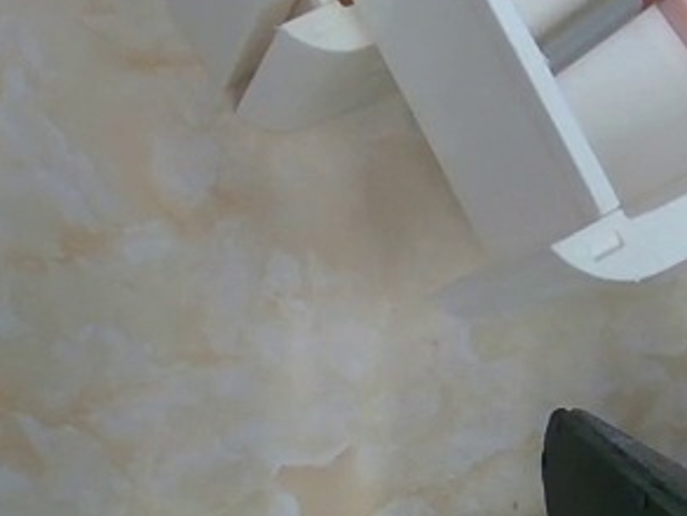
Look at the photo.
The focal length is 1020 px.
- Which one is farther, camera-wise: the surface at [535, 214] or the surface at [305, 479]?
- Looks like the surface at [305, 479].
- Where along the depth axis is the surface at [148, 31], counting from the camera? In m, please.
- The depth is 0.370 m.
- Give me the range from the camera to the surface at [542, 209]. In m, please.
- 0.254 m.
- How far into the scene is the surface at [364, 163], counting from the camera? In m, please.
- Depth: 0.383 m.
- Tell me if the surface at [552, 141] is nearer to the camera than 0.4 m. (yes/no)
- yes
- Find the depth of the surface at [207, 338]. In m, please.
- Its depth is about 0.353 m.
